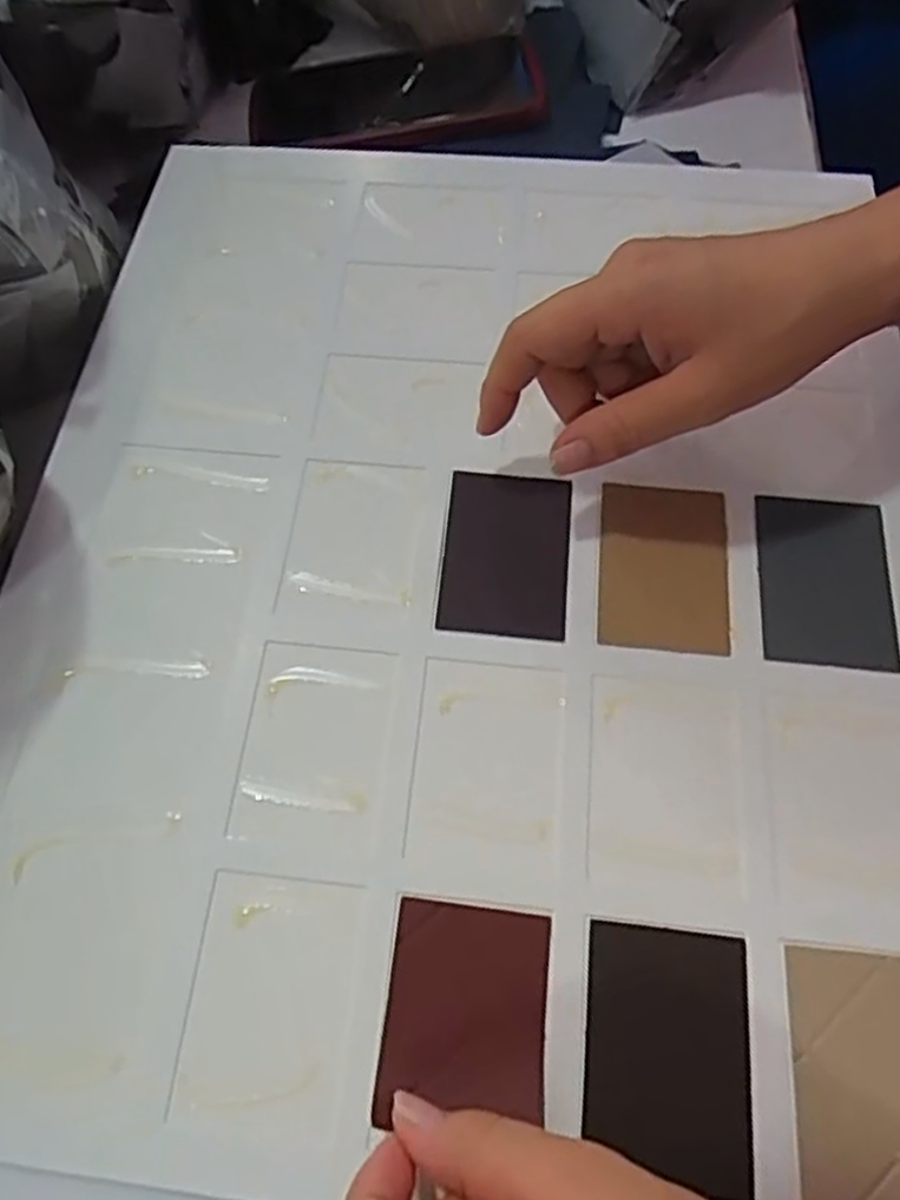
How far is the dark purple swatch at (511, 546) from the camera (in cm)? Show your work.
Endpoints: (502, 475), (502, 637)
Real size ≈ 6.3 cm
Size in the image = 637 − 475 = 162 px
Focal length ≈ 850 px
Distance = focal length × real size / size in the image = 850 × 6.3 / 162 = 33.1 cm
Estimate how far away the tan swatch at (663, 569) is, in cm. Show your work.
Endpoints: (663, 489), (663, 651)
Real size ≈ 6.2 cm
Size in the image = 651 − 489 = 162 px
Distance = focal length × real size / size in the image = 850 × 6.2 / 162 = 32.5 cm
